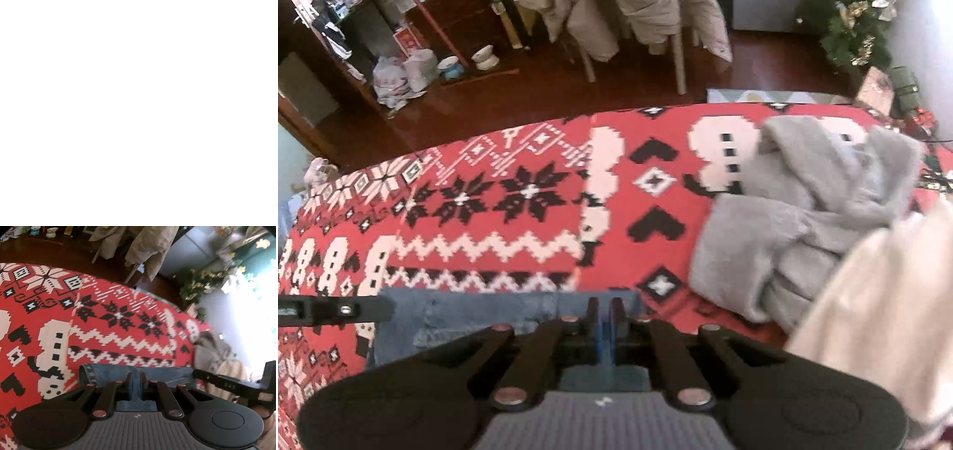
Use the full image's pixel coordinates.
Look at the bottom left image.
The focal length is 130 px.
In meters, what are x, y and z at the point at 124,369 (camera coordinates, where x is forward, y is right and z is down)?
(0.192, -0.021, 0.036)

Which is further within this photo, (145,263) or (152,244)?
(145,263)

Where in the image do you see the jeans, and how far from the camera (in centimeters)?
(107, 372), 17.3 centimeters

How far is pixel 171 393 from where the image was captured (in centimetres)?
8.0

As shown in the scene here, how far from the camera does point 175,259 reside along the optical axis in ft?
3.799

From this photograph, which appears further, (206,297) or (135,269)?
(206,297)

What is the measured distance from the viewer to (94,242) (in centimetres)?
72.7

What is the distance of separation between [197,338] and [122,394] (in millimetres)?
374

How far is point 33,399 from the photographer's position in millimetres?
122

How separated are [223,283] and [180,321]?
108.9 cm

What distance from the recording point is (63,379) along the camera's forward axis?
0.158 meters

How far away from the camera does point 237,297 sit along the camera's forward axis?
2.947 ft

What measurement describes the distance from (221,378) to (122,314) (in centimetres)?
22.8

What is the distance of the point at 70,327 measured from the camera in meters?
0.187

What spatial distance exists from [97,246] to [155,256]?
18.54 inches

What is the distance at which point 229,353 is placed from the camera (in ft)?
1.174

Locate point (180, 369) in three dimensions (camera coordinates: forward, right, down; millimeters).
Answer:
(263, 92, 49)

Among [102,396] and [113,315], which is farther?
[113,315]
